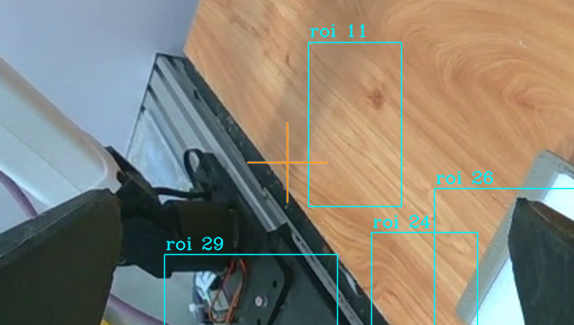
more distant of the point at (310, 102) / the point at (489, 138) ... point at (310, 102)
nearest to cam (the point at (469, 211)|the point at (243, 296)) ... point at (469, 211)
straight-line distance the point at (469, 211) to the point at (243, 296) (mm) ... 263
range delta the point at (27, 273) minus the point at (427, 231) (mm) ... -302
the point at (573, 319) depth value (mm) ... 106
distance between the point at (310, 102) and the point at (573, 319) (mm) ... 437
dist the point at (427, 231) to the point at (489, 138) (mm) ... 74
